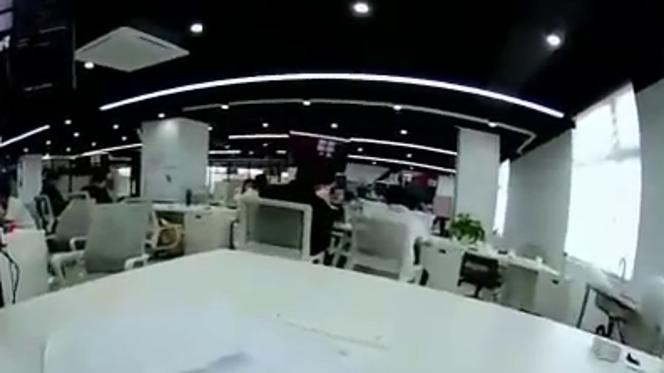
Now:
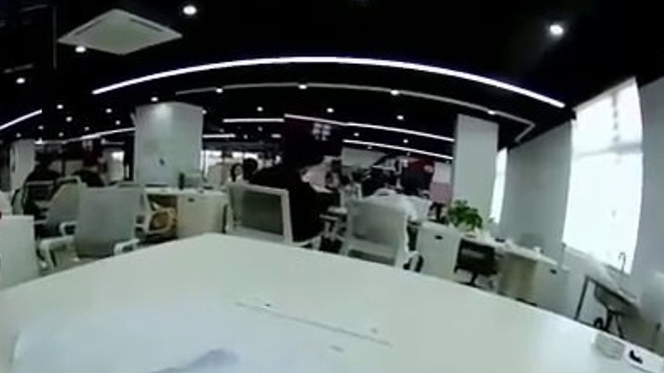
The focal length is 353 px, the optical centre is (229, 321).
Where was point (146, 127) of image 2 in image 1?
[152, 143]
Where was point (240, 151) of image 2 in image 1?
[245, 167]
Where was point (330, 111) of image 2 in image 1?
[334, 126]
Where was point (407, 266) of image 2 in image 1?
[412, 280]
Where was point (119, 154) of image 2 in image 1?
[126, 170]
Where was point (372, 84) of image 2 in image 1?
[374, 99]
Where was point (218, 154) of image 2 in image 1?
[223, 171]
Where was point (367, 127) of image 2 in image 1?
[370, 142]
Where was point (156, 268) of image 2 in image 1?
[173, 281]
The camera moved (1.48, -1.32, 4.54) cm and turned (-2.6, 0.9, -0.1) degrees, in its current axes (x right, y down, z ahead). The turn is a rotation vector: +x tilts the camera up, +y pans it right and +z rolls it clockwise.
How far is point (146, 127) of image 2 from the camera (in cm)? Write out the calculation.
In image 1: (152, 143)
Lens distortion: too large to triangulate
Estimated depth ~ 501.8 cm
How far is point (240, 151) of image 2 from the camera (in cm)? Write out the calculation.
In image 1: (245, 167)
Lens distortion: too large to triangulate
Estimated depth ~ 535.3 cm
